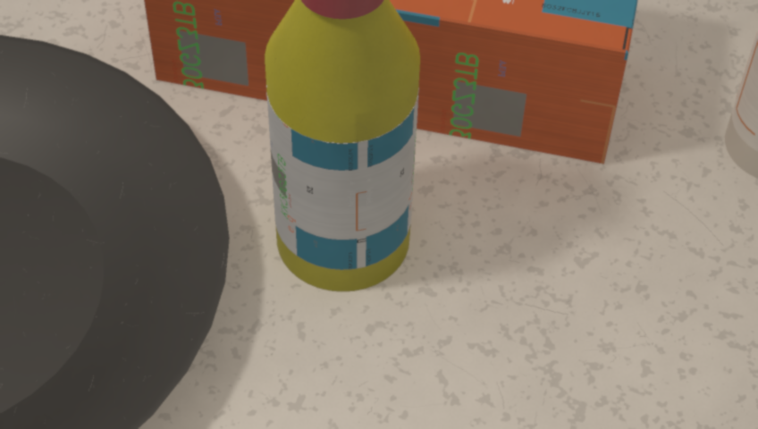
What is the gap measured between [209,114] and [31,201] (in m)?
0.086

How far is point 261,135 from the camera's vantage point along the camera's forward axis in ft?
1.994

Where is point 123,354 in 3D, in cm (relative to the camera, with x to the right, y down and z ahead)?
(-9.4, 5.2, 52.5)

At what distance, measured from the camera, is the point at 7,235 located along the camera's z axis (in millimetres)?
567

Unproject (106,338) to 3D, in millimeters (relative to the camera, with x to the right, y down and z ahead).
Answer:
(-102, 47, 534)

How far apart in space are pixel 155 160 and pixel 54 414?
0.117m

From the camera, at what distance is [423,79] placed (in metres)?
0.586

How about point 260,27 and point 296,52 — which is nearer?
point 296,52

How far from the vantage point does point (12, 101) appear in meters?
0.600

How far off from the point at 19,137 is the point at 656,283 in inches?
10.61

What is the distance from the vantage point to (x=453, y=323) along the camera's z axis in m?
0.550

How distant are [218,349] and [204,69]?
13.6cm

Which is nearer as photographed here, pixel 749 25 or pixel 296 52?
pixel 296 52

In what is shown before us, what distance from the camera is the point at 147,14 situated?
1.950 feet

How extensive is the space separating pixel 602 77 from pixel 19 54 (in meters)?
0.246

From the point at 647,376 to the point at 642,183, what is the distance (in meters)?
0.095

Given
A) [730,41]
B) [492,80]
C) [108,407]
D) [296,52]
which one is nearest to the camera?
[296,52]

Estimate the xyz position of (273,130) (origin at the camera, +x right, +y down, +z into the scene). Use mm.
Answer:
(-37, -30, 506)

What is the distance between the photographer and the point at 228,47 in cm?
59.9

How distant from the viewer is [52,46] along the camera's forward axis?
1.984 ft

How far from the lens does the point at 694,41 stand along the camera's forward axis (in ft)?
2.125

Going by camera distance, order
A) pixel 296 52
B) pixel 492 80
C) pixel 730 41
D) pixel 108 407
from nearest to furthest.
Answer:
pixel 296 52 < pixel 108 407 < pixel 492 80 < pixel 730 41
